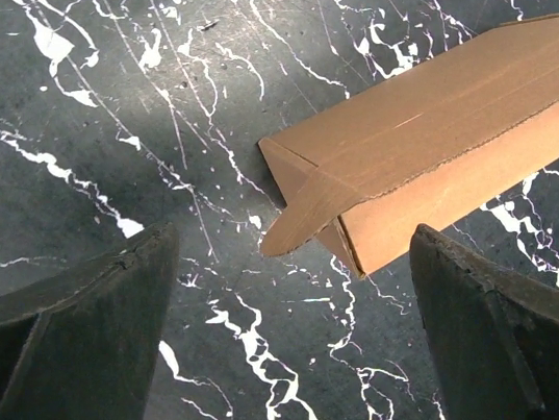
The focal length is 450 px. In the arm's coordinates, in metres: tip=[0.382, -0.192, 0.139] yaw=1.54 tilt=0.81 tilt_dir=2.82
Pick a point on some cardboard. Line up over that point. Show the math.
Cardboard: at (410, 153)
Where the gripper would land: (284, 221)
Error right in the picture ≈ 0.044 m
Error up in the picture ≈ 0.024 m
Picture right, in the arm's axes = (cos(yaw), sin(yaw)) = (cos(1.54), sin(1.54)) = (0.031, 1.000)
Picture up, in the arm's axes = (-sin(yaw), cos(yaw)) = (-1.000, 0.031)
Move = error right × picture right + error up × picture up = 0.044 × (0.031, 1.000) + 0.024 × (-1.000, 0.031) = (-0.023, 0.045) m
Goal = tip + move = (0.382, -0.192) + (-0.023, 0.045) = (0.359, -0.147) m
Length of the move = √((-0.023)² + 0.045²) = 0.051 m
Lined up already (within 0.02 m)? 0.051 ≥ 0.02, so no
